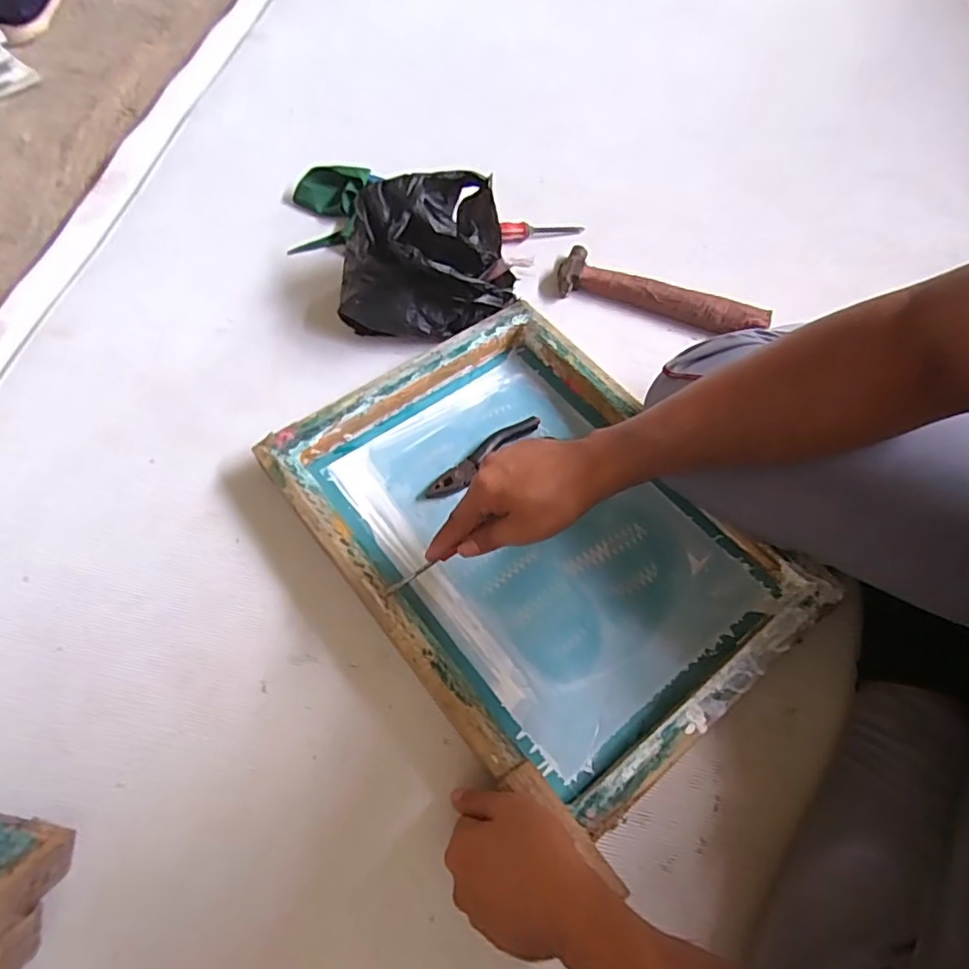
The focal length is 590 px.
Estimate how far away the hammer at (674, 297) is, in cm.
75.8
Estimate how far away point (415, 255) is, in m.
0.63
